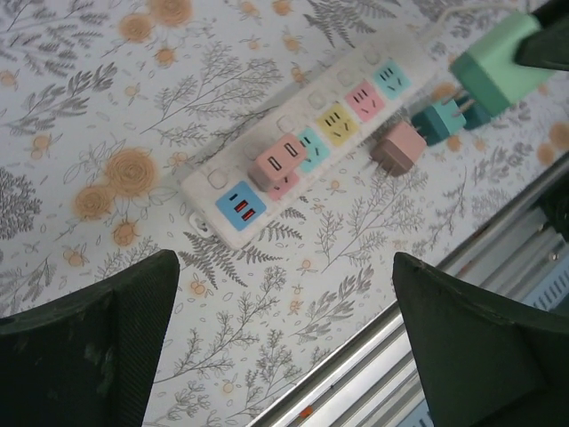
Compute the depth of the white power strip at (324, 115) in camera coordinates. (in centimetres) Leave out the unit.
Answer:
34.1
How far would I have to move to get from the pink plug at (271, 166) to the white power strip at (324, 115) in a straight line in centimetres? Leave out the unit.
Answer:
10.3
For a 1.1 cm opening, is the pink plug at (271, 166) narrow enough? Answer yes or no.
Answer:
No
